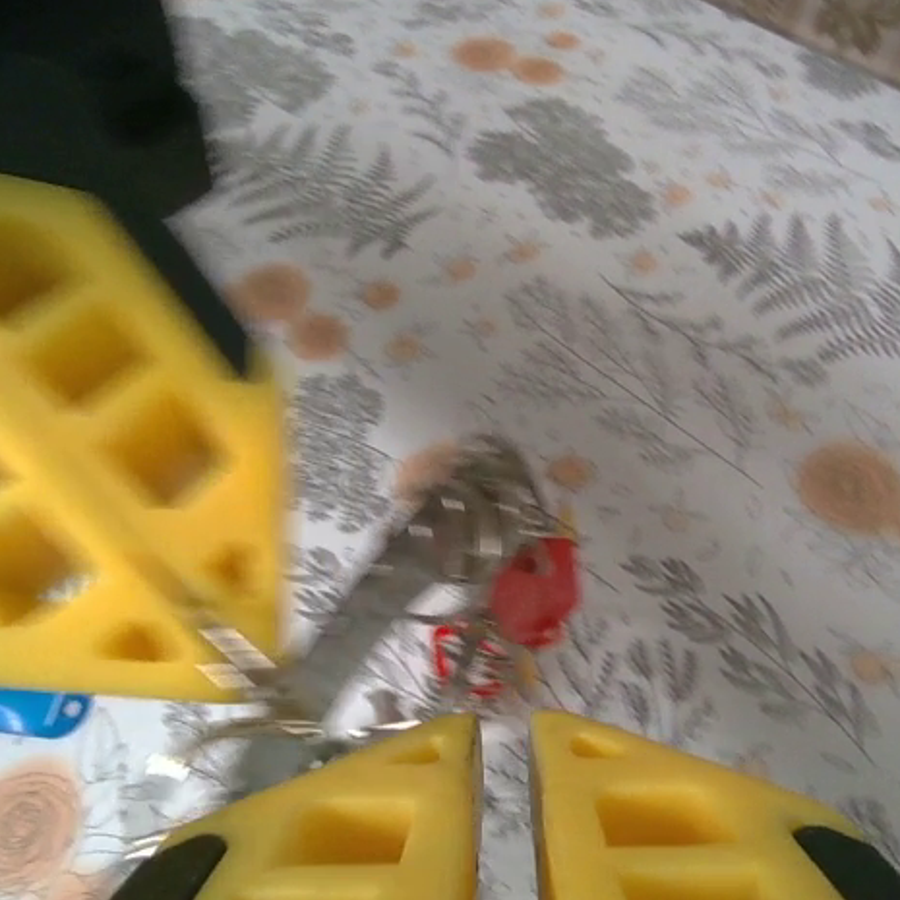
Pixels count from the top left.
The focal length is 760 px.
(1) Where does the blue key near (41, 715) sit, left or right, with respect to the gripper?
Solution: In the photo, the blue key near (41, 715) is found to the left of the gripper.
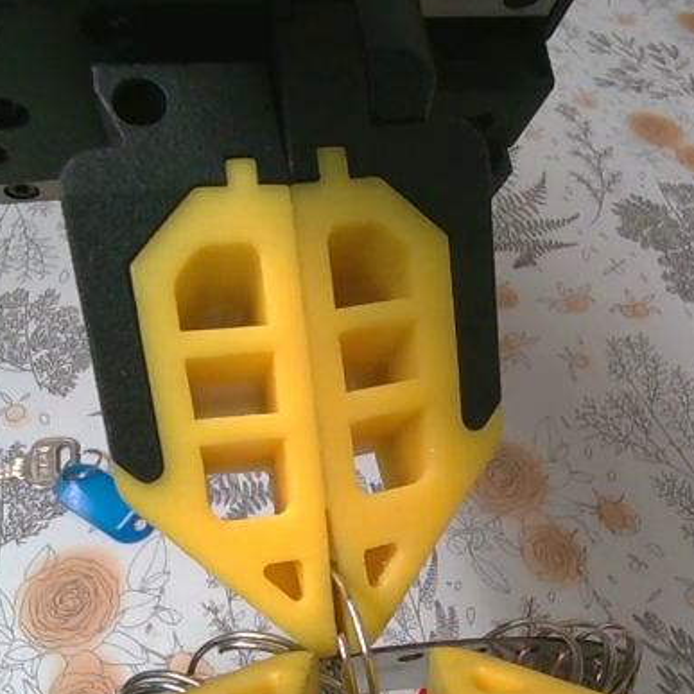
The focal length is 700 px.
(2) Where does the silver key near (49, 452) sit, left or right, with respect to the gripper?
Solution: In the photo, the silver key near (49, 452) is found to the left of the gripper.
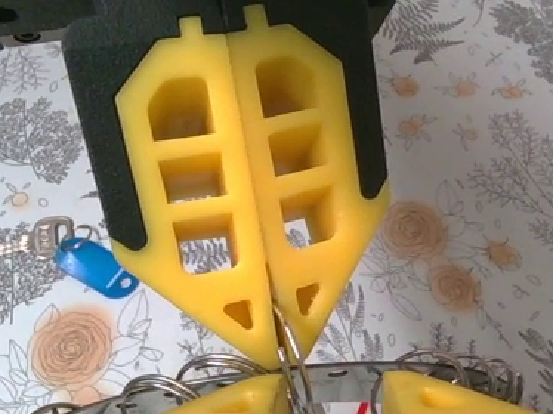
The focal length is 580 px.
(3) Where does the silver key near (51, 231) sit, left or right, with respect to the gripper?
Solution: In the photo, the silver key near (51, 231) is found to the left of the gripper.
